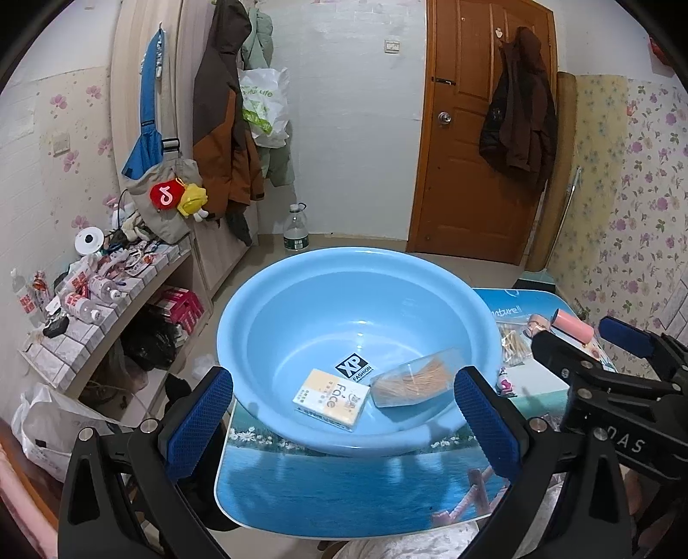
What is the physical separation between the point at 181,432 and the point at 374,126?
1567 mm

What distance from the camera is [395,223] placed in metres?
1.629

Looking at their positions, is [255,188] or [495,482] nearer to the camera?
[495,482]

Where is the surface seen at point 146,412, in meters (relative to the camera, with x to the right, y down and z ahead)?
(-0.680, 0.423, 0.655)

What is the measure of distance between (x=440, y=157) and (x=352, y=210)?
0.636 m

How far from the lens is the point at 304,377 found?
28.4cm

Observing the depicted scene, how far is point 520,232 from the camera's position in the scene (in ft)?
5.023

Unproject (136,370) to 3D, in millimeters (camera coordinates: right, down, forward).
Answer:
(-760, 295, 724)

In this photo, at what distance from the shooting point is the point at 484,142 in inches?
47.38

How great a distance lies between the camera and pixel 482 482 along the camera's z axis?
17.5 centimetres

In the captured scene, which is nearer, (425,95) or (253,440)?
(253,440)

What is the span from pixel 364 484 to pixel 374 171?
60.33 inches

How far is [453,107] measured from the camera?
1.149 m

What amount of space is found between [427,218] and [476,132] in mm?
647

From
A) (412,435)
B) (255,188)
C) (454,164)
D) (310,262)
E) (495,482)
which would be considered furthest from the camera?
(454,164)

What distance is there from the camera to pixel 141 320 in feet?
2.623

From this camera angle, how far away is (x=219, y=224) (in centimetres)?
101.1
